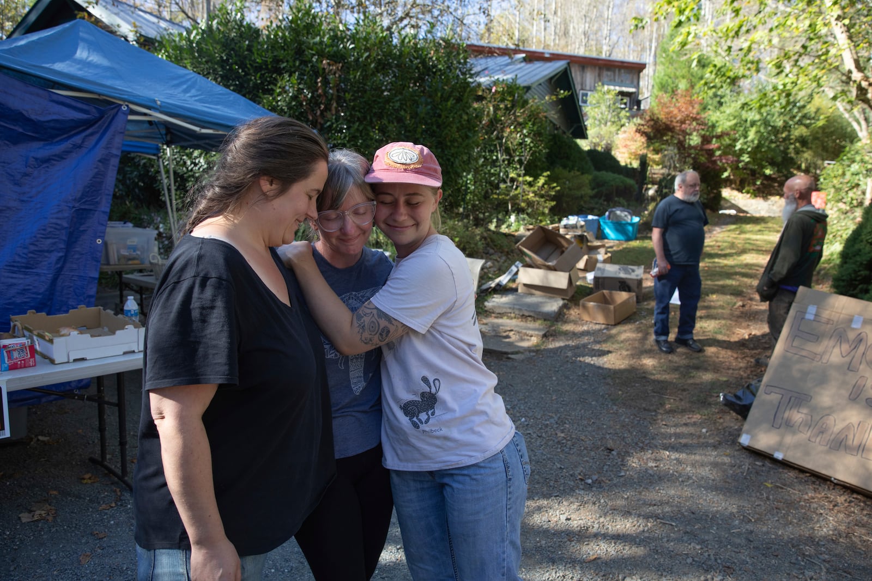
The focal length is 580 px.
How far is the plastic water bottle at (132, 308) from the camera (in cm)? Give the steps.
Edges: (131, 295), (131, 320)
Real span: about 16.8 cm
Span in pixels = 320 - 295 = 25 px
Depth = focal length * real span / span in pixels = 580 * 16.8 / 25 = 389.8 cm
